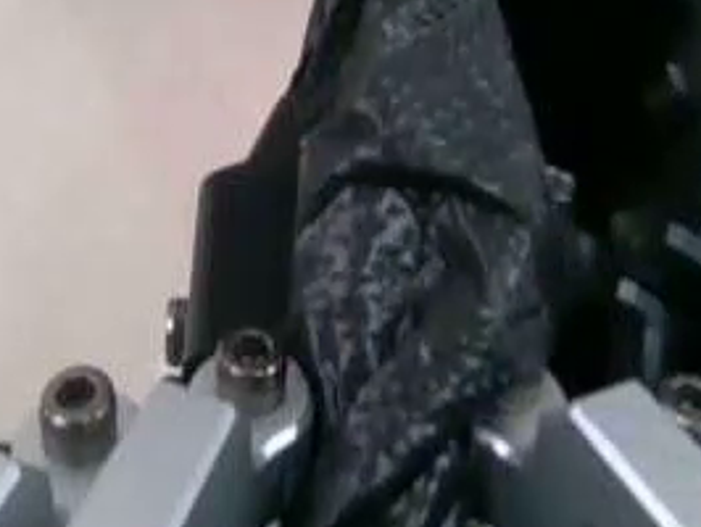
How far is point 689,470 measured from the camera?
80mm

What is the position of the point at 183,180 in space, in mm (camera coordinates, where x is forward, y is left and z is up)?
(445, 89, 33)

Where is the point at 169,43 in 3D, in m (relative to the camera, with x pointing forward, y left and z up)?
(0.400, 0.087, 0.079)

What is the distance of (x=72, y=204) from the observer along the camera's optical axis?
0.433m

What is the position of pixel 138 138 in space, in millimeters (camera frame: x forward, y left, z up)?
(423, 108, 48)

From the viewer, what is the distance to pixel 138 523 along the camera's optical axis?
0.243 ft

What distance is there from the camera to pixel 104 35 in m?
0.388

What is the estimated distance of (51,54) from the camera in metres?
0.385

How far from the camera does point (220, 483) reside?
8.2 centimetres

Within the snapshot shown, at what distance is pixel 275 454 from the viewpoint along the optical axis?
0.091 metres

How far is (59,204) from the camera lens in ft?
1.413

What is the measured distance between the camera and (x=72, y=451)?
8.8 centimetres
